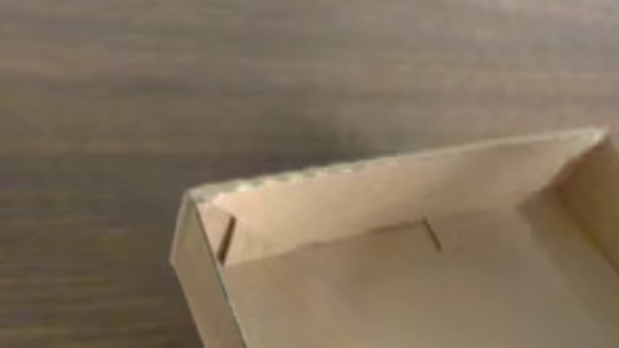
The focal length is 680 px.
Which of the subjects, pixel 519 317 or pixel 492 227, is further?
pixel 492 227

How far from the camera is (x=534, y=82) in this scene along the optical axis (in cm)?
47.4

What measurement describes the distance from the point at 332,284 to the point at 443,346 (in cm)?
4.7

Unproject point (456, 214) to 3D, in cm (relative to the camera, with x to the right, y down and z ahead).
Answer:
(6.2, 1.8, 29.7)

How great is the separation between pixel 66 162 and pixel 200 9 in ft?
0.414

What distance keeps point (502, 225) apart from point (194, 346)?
147 mm

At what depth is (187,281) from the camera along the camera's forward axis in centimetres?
23.2

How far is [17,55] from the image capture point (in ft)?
1.092

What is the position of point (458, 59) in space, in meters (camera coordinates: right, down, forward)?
(0.095, -0.073, 0.456)

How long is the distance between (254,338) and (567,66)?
356 mm

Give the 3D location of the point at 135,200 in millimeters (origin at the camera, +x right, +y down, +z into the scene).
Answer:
(-84, 13, 323)

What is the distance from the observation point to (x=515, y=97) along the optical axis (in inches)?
18.11

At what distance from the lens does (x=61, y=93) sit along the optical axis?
1.094 feet

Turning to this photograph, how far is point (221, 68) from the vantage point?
378mm

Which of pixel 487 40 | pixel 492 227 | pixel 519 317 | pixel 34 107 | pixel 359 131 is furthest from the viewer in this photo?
pixel 487 40

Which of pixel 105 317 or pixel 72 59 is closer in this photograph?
pixel 105 317

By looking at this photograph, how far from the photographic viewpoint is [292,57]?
1.317 ft

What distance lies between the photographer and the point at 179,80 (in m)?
0.364

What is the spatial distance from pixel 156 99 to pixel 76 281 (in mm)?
107

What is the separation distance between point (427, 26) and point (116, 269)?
0.866 ft

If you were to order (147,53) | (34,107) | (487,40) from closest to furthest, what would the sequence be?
1. (34,107)
2. (147,53)
3. (487,40)

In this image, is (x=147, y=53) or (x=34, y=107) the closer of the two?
(x=34, y=107)

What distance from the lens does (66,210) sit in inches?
12.05
